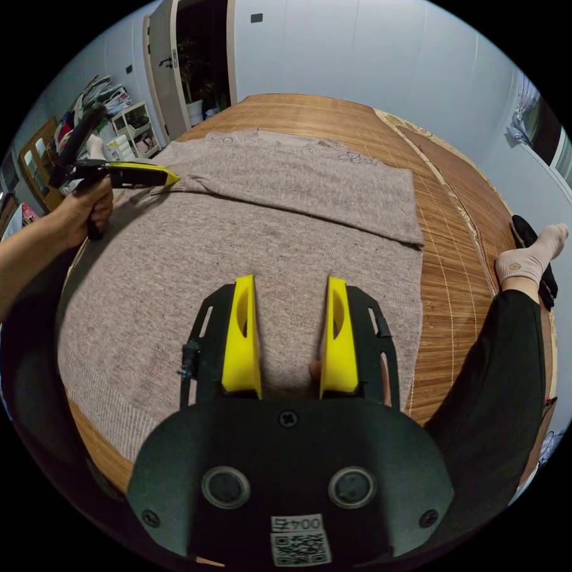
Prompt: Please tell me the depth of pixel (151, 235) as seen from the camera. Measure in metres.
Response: 0.187 m

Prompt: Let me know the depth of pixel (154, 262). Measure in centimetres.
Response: 17.0 cm

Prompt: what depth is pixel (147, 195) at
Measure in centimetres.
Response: 22.4 cm

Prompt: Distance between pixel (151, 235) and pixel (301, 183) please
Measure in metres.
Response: 0.221 m

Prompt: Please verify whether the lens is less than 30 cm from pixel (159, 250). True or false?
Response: True

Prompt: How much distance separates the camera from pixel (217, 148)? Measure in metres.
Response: 0.278 m

